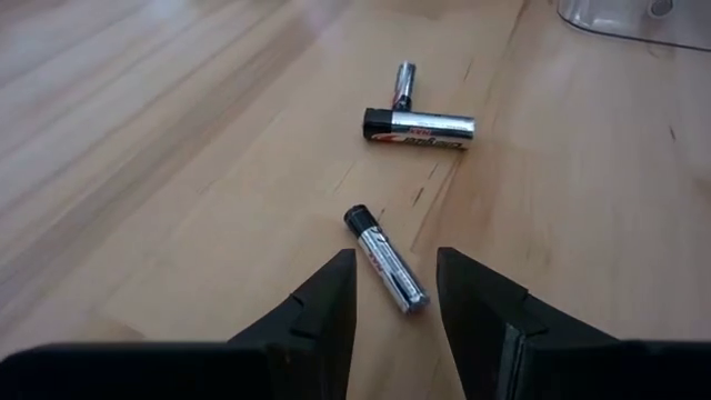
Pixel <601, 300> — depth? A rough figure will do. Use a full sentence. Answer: The picture puts pixel <601, 300> at a depth of 12cm.
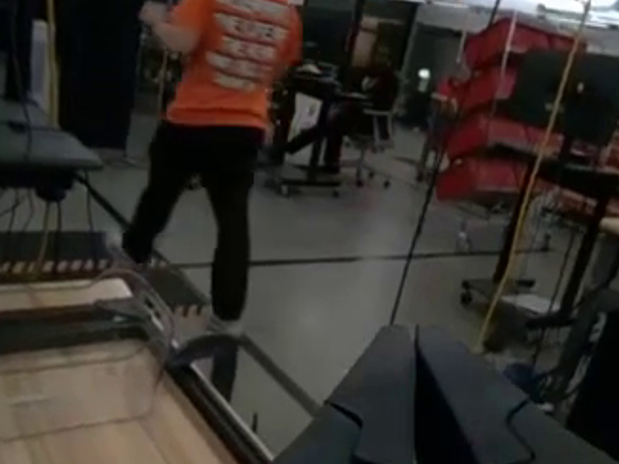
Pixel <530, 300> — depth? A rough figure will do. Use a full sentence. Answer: The picture puts pixel <530, 300> at a depth of 318cm.
